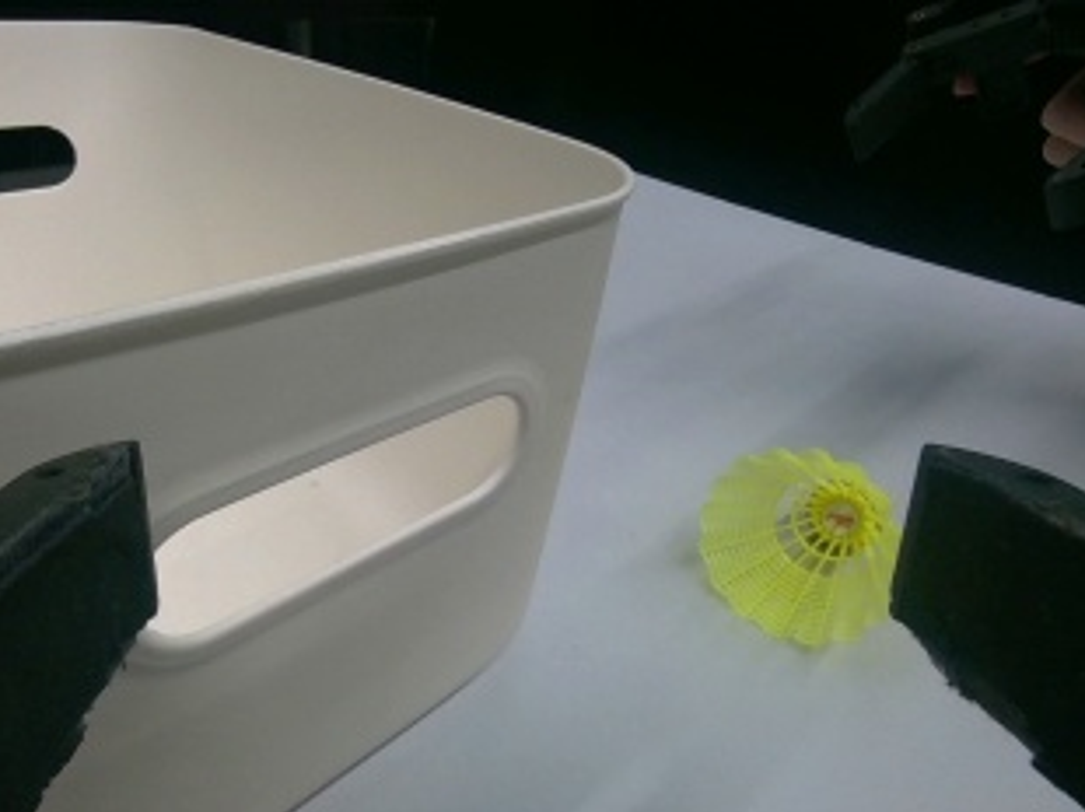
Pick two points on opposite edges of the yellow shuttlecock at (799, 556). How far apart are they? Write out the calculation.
Physical size ≈ 6.3 cm
Edges: (799, 453), (799, 642)
Size in the image = 642 − 453 = 189 px
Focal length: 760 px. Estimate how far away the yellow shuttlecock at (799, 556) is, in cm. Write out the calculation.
Distance from the camera = focal length × physical size ÷ size in the image = 760 × 6.3 ÷ 189 = 25.3 cm
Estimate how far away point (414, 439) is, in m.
0.272
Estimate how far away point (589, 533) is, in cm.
29.3
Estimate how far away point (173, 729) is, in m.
0.138
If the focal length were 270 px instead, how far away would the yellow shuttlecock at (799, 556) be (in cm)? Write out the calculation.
Distance from the camera = focal length × physical size ÷ size in the image = 270 × 6.3 ÷ 189 = 9.0 cm
